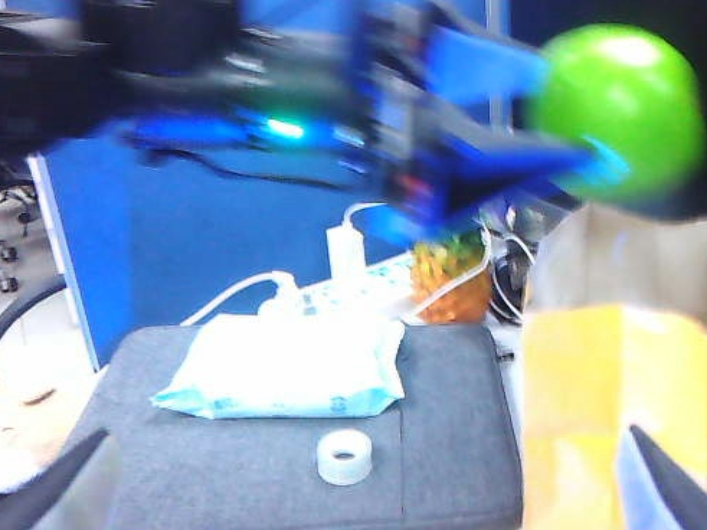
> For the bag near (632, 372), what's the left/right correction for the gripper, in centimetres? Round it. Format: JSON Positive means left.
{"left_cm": -10}
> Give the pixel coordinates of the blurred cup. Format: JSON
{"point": null}
